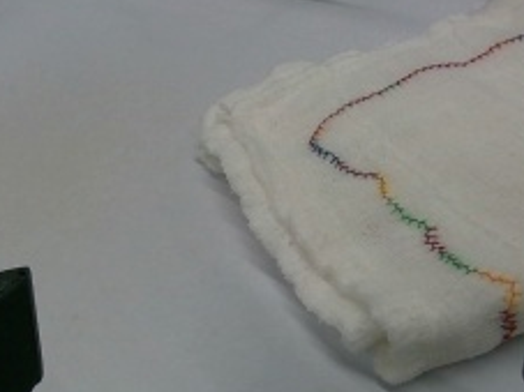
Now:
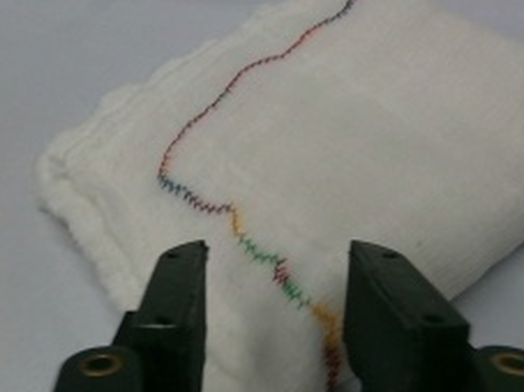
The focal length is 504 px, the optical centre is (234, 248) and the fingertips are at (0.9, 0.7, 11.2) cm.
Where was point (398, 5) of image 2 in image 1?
out of view
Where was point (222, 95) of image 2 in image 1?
[391, 86]
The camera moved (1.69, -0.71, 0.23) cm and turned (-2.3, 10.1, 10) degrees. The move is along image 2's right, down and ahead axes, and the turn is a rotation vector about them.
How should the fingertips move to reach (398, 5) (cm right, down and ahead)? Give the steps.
In image 1: out of view, so can't triangulate
Depth ≈ 16.9 cm
Right of the camera = (x − centre x) × depth / focal length = (398 − 234) × 16.9 / 504 = 5.5 cm
Down from the camera = (y − centre y) × depth / focal length = (5 − 248) × 16.9 / 504 = -8.1 cm
Offset = (right, down, depth) − fingertips = (5.5, -8.1, 16.9) − (0.9, 0.7, 11.2) = (4.6, -8.8, 5.7) cm
Would closing now pinch that exact spot? no
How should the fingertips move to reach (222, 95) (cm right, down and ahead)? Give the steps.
In image 1: (391, 86)
Lens distortion: small
Corrected for the turn = (391, 86) rotated by (2.3, -10.1, -10) degrees = (268, 52)
Shift in x = 268 − 222 = 46 px
Pixels from centre = 268 − 234 = 34 px
Depth = (focal length × move right − pixels from centre × move ahead) / shift = (504 × 1.69 − 34 × 0.23) / 46 = (851.76 − 7.82) / 46 = 843.94 / 46 = 18.3 cm
Right of the camera = (x − centre x) × depth / focal length = (222 − 234) × 18.3 / 504 = -0.4 cm
Down from the camera = (y − centre y) × depth / focal length = (95 − 248) × 18.3 / 504 = -5.6 cm
Offset = (right, down, depth) − fingertips = (-0.4, -5.6, 18.3) − (0.9, 0.7, 11.2) = (-1.3, -6.3, 7.1) cm
Would closing now pinch that exact spot? no
